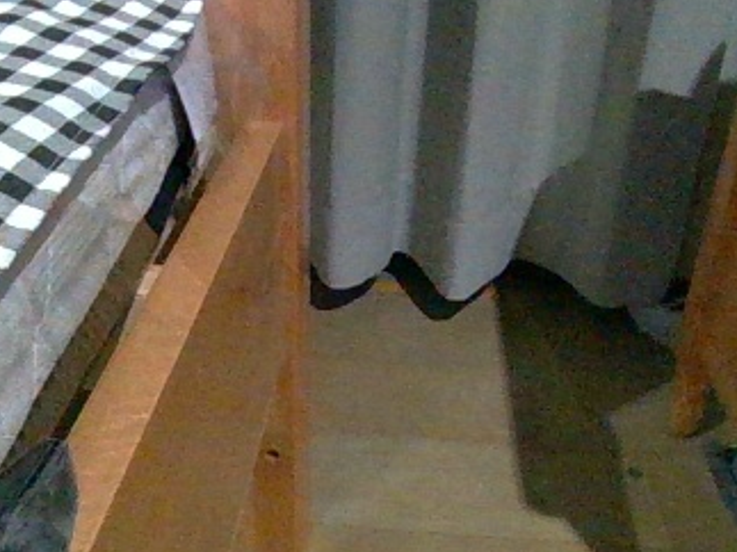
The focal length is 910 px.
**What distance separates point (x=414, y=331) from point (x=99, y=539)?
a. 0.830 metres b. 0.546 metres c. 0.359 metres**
a.

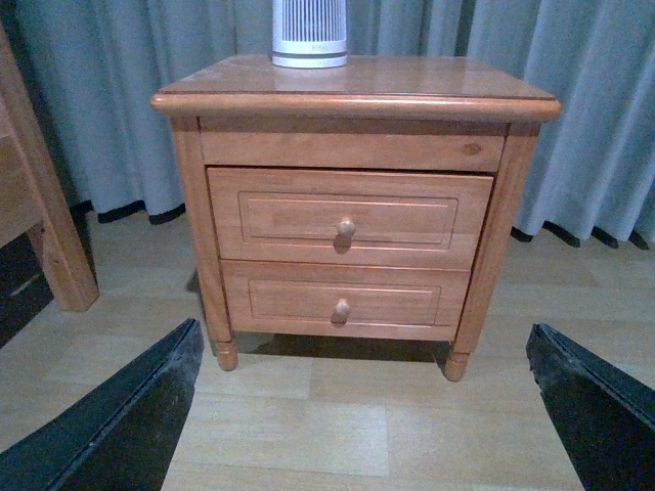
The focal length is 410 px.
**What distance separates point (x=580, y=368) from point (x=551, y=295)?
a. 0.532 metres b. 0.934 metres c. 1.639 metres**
b.

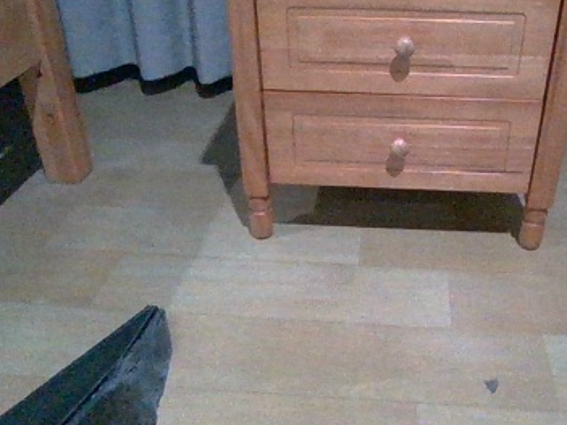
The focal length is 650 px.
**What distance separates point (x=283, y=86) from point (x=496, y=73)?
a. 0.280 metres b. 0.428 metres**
a.

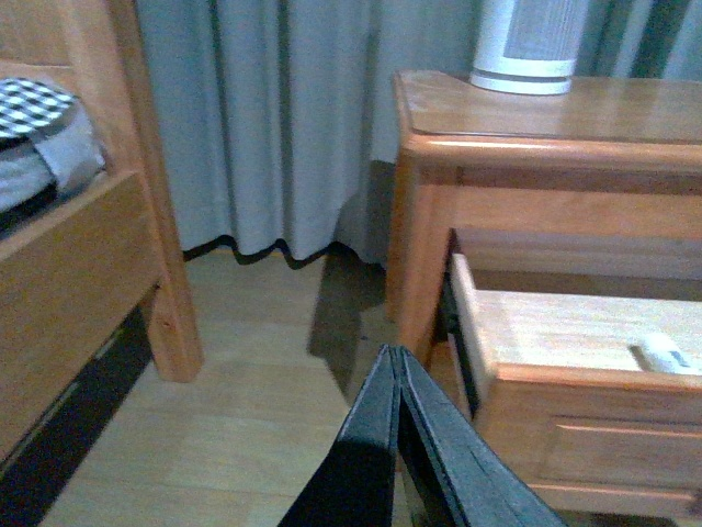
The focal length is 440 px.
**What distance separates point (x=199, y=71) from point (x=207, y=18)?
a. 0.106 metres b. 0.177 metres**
a.

